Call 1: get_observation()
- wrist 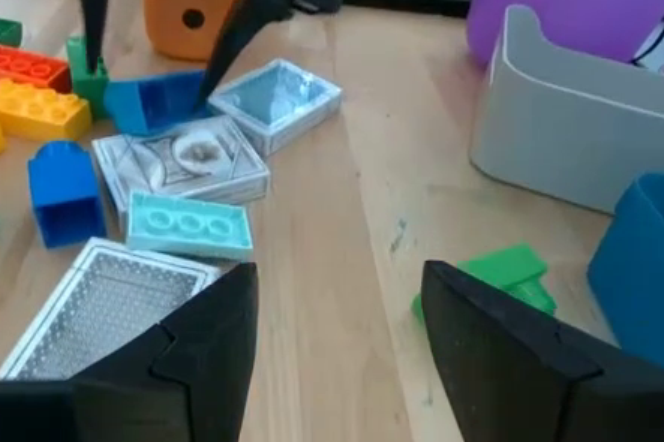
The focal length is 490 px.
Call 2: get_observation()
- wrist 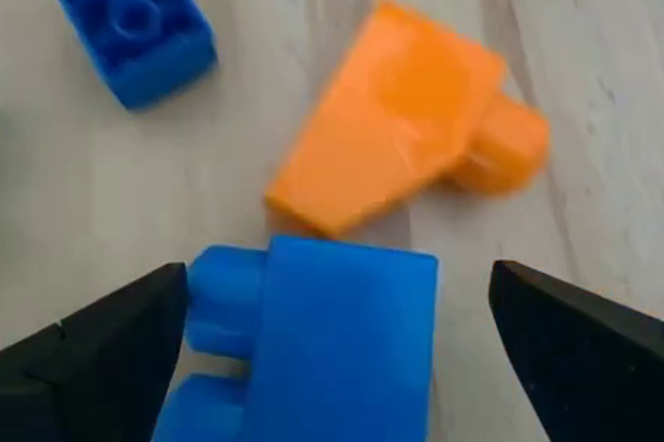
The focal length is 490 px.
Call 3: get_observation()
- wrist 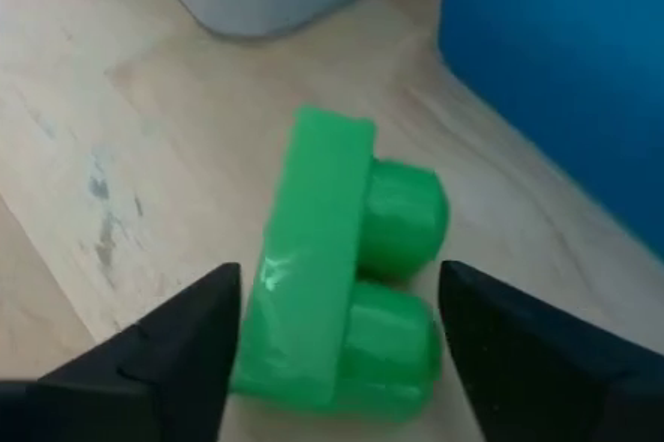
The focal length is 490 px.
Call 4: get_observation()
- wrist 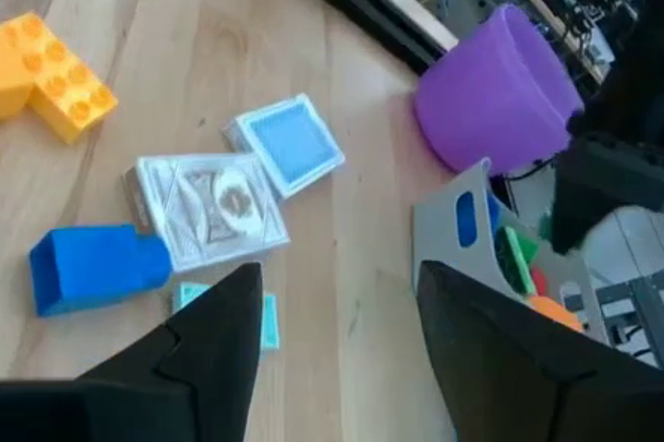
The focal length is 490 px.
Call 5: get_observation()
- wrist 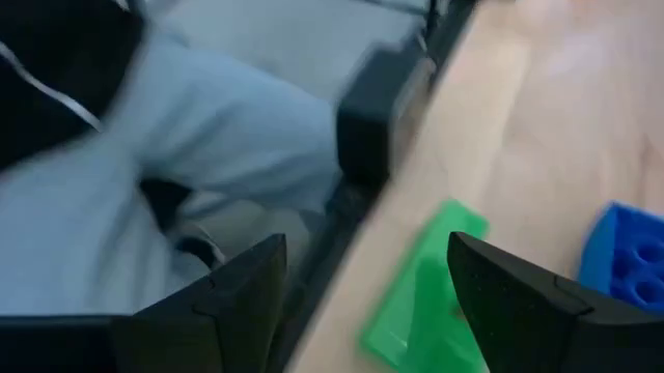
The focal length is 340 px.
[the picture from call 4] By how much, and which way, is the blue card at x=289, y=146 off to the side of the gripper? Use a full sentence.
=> Seen from the wrist camera, the blue card at x=289, y=146 is offset from the fingertips by 0.5 in to the left.
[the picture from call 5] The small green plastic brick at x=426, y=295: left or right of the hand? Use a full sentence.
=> For alignment with the small green plastic brick at x=426, y=295, the direction of travel is right.
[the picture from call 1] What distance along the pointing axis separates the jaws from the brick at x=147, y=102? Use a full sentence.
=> Along where the gripper points, the separation between its tips and the brick at x=147, y=102 is 8.1 in.
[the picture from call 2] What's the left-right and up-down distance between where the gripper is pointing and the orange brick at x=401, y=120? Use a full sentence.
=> The sideways and vertical offset from the gripper's axis to the orange brick at x=401, y=120 is 0.6 in to the right and 1.2 in up.
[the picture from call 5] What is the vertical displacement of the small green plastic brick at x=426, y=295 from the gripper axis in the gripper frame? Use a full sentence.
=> Relative to where the jaws point in the wrist view, the small green plastic brick at x=426, y=295 is 0.7 in down.
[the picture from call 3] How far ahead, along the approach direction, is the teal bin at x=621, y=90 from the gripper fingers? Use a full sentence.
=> The along-axis distance from the fingertips to the teal bin at x=621, y=90 works out to 0.4 in.
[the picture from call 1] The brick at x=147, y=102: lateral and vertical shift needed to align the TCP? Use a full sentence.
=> In the plane perpendicular to the gripper's axis, the tool must move to align with the brick at x=147, y=102 by 4.0 in to the left and 0.2 in up.
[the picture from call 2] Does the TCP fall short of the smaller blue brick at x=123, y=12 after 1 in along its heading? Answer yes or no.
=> yes
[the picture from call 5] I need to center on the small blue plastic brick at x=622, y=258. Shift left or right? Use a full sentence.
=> To center on the small blue plastic brick at x=622, y=258, the arm must translate right.
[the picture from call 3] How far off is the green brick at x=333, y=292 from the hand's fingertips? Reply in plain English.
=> Distance from the fingertips to the green brick at x=333, y=292: 0.7 in.
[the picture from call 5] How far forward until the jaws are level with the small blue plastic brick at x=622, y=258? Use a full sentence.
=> Along the tool axis, the small blue plastic brick at x=622, y=258 sits beyond the tool tip by 0.4 in.
